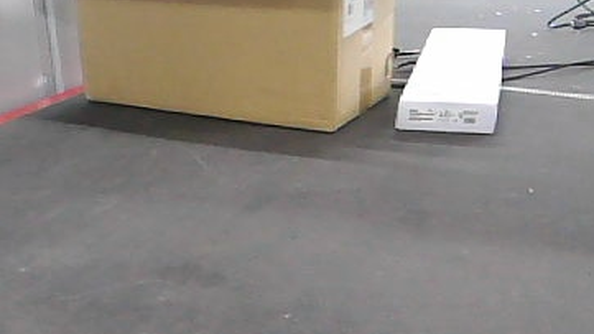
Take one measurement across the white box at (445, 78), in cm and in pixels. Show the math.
Real span: about 13.9 cm
Endpoints: (409, 77), (501, 82)
Span in the image = sqrt((501 - 409)^2 + (82 - 77)^2) = 92 px
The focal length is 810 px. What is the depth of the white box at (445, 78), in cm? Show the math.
Distance from the camera = focal length * real span / span in the image = 810 * 13.9 / 92 = 122.4 cm
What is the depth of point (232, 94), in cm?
124.4
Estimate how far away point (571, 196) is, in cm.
95.7
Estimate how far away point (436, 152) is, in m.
1.114
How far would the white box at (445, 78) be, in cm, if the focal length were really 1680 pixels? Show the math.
Distance from the camera = focal length * real span / span in the image = 1680 * 13.9 / 92 = 253.8 cm
